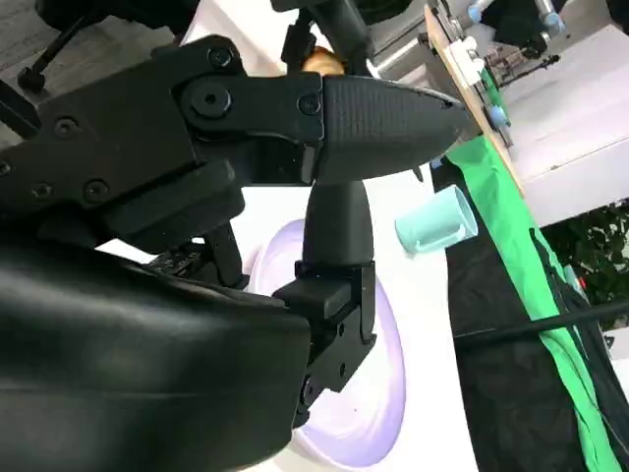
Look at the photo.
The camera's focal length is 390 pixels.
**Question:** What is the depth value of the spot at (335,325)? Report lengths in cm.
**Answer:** 10.2

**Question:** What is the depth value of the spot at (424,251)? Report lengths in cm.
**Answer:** 47.4

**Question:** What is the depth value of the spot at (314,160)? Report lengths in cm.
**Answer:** 7.0

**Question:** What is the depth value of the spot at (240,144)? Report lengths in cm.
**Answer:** 6.6

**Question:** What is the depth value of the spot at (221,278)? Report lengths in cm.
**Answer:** 10.5

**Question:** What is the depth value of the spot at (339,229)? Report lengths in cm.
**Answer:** 11.9

